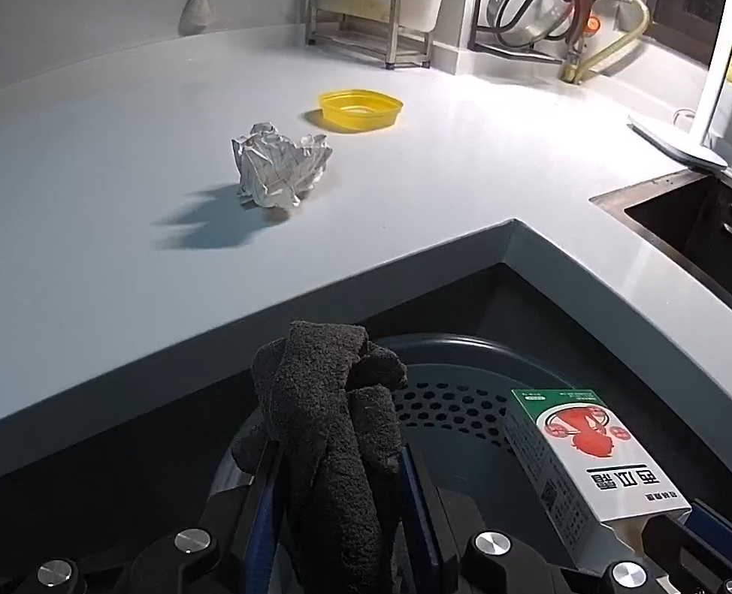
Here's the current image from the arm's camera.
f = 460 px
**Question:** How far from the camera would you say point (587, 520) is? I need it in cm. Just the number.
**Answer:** 13.6

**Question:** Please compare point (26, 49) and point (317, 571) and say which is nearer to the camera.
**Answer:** point (317, 571)

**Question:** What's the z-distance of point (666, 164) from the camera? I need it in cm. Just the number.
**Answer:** 47.8

